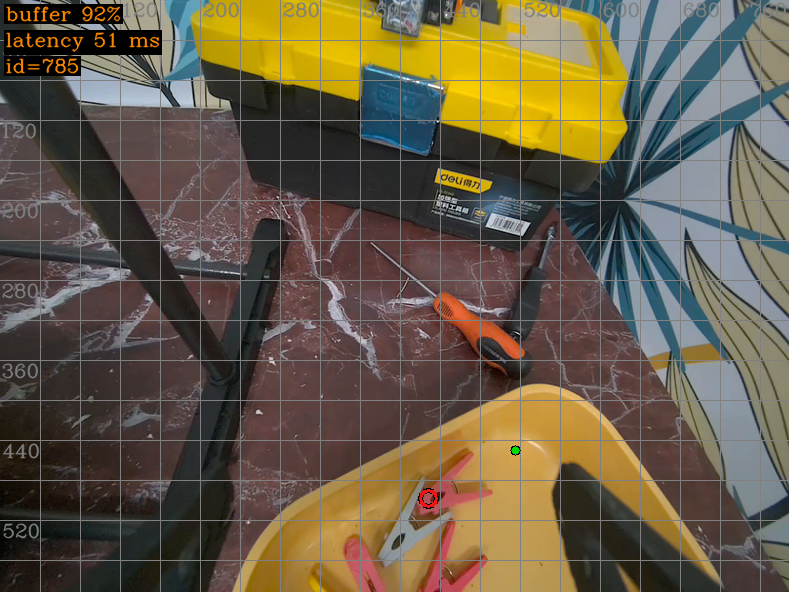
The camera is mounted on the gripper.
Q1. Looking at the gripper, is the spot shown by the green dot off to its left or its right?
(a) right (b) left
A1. (a)

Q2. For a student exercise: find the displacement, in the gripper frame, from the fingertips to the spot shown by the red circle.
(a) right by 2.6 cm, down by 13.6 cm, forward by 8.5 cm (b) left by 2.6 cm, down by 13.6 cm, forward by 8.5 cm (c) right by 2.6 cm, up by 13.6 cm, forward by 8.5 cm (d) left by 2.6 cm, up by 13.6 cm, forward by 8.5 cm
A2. (a)

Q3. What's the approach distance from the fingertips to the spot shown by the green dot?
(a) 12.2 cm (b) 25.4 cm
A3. (a)

